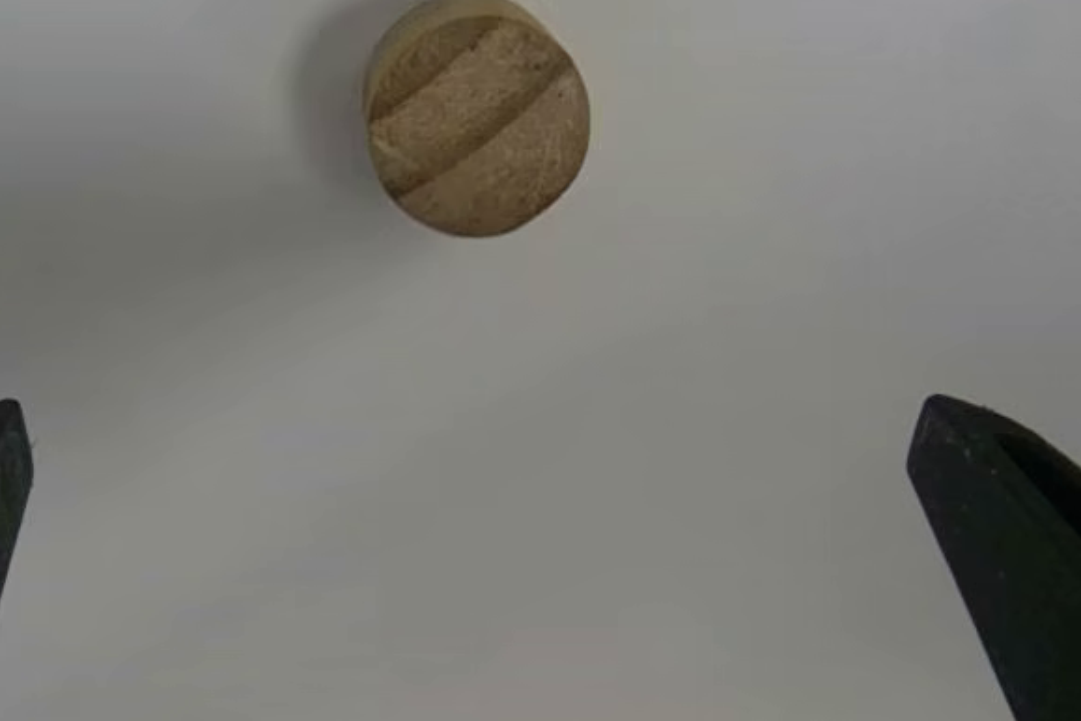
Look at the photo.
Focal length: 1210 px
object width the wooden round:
33 mm
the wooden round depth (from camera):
170 mm
